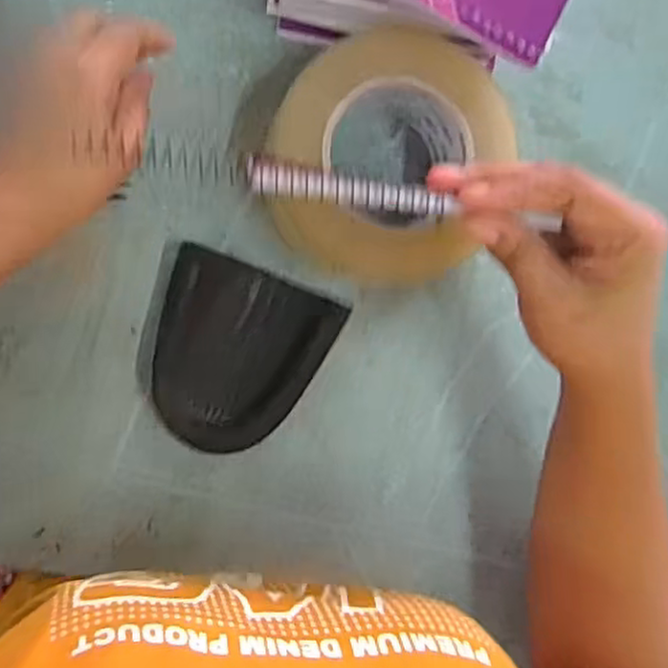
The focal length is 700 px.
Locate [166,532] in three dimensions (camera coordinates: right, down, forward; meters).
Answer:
(-0.099, 0.117, 0.405)

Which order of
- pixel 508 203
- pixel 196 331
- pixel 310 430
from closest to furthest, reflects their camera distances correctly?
1. pixel 508 203
2. pixel 196 331
3. pixel 310 430

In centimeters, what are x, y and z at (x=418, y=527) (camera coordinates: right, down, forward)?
(5.0, 11.7, 43.7)

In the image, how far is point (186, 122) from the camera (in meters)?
0.397

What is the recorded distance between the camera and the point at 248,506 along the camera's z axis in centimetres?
41.4

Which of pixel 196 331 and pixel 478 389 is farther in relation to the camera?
pixel 478 389

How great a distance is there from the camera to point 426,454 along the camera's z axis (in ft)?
1.440

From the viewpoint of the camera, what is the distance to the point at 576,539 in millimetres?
381

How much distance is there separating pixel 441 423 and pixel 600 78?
0.231 meters

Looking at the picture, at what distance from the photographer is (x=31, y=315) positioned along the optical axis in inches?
14.99

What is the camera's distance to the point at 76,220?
1.019ft

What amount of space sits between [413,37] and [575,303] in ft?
0.553

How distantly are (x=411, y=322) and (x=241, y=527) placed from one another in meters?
0.159

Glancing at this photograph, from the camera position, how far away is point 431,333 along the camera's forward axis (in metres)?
0.434

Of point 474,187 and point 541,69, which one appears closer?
point 474,187

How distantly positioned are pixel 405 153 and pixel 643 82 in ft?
0.522

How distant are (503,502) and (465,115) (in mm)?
233

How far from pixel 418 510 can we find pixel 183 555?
0.473 feet

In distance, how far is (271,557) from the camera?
1.362 ft

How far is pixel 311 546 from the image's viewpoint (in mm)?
422

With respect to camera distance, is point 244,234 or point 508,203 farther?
point 244,234

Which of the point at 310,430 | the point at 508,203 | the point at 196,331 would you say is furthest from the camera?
the point at 310,430

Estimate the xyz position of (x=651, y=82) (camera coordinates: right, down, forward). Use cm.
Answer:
(19.2, -15.4, 46.3)
